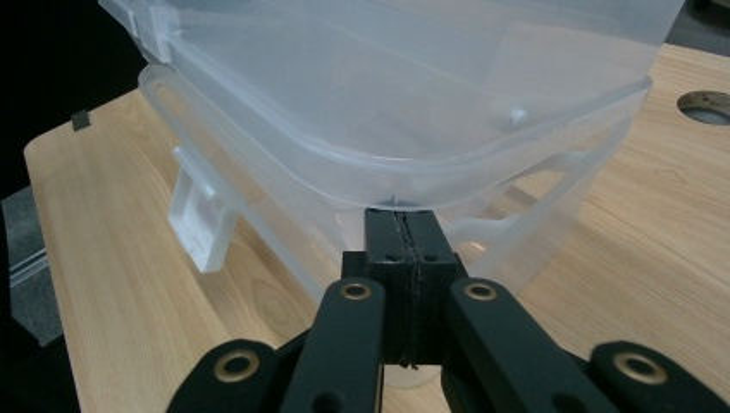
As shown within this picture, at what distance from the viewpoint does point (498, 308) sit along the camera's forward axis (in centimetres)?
6.9

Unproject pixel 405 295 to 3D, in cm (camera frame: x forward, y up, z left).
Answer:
(8.3, -2.0, -0.9)

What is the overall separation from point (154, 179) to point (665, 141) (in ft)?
1.53

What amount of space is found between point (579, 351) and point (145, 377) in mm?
269

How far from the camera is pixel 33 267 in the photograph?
1235 mm

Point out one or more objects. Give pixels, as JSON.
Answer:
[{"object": "clear plastic storage box", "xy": [388, 110]}]

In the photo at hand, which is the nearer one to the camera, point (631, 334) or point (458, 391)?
point (458, 391)

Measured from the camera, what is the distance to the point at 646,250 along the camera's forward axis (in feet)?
0.80

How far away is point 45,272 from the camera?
1.22 meters

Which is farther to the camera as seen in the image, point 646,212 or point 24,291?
point 24,291

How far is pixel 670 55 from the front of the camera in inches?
14.62

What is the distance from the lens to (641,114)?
1.065 ft

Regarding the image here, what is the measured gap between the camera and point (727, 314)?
0.21 meters

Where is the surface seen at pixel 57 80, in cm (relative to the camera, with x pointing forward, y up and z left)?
(66.2, 22.8, 54.6)

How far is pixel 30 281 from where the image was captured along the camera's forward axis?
1203 mm

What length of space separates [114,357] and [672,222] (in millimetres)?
393

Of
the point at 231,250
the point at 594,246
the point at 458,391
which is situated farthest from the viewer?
the point at 231,250

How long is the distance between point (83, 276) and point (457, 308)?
0.35 m
